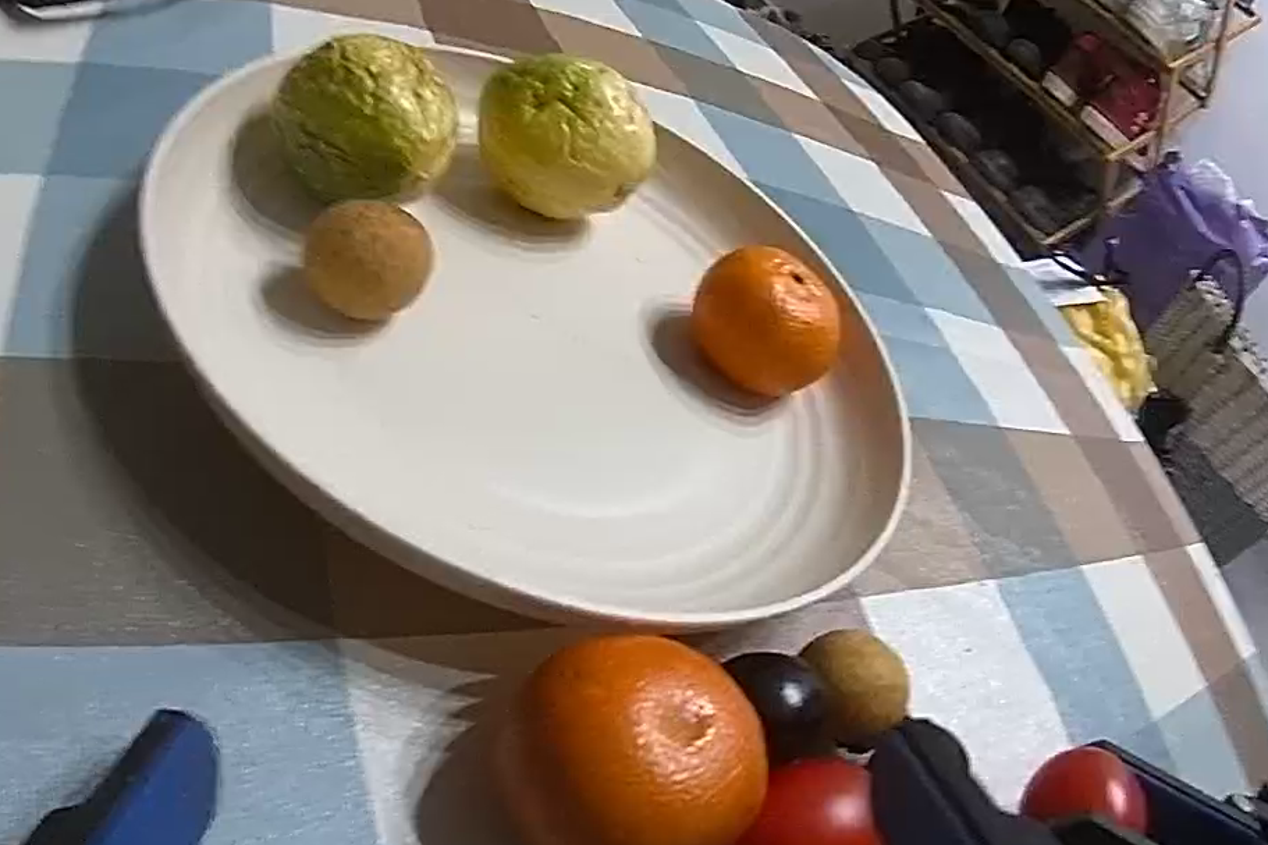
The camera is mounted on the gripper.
**Question:** I'm about to grab the small brown fruit at column 368, row 258. How wide is it?
**Answer:** about 1 inch

**Question:** Between the small orange at column 631, row 753 and the white plate, which is further from where the shot was taken?
**Answer:** the white plate

**Question:** How do the shoe rack at column 1187, row 75 and the small brown fruit at column 368, row 258 compare, which is closer to the camera?
**Answer:** the small brown fruit

